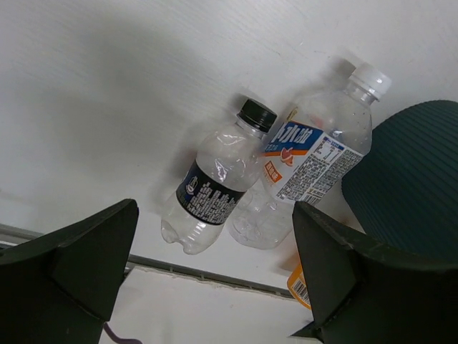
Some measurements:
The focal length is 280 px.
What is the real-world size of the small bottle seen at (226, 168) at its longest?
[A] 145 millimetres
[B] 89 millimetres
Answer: [A]
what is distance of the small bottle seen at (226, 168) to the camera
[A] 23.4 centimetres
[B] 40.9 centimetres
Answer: [A]
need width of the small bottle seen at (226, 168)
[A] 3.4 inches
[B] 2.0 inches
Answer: [B]
